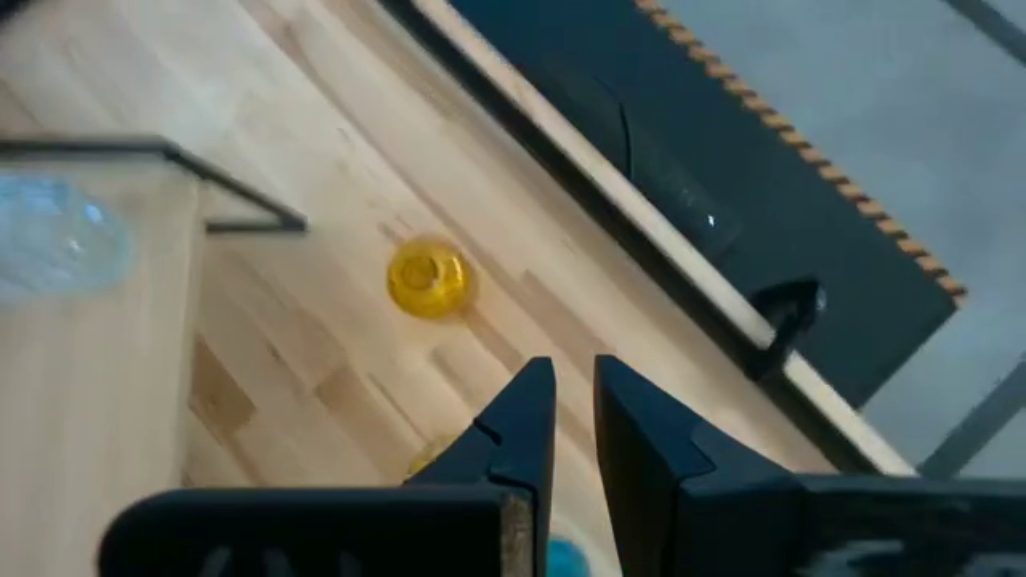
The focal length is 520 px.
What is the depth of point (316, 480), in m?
0.429
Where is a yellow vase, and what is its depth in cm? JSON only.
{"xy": [428, 266], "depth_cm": 35.4}
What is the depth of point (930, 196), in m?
1.298
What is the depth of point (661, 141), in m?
1.306
